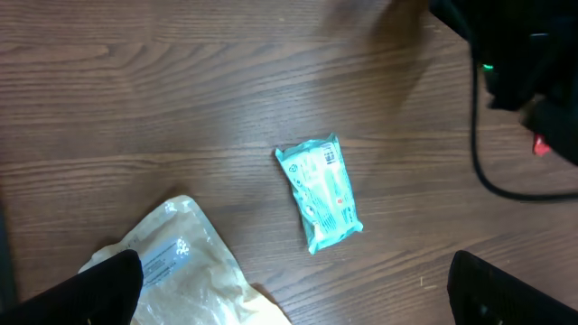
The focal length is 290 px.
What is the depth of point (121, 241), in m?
0.32
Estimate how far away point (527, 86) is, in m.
0.21
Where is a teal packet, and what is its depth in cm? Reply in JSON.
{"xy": [312, 161], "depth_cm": 34.5}
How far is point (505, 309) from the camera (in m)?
0.07
